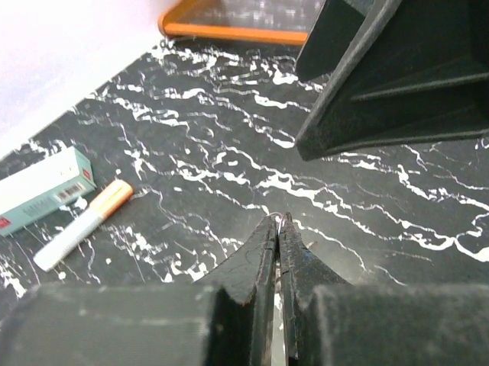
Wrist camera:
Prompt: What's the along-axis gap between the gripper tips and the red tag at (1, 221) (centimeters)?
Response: 11.9cm

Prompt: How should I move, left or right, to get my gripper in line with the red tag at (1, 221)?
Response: Left

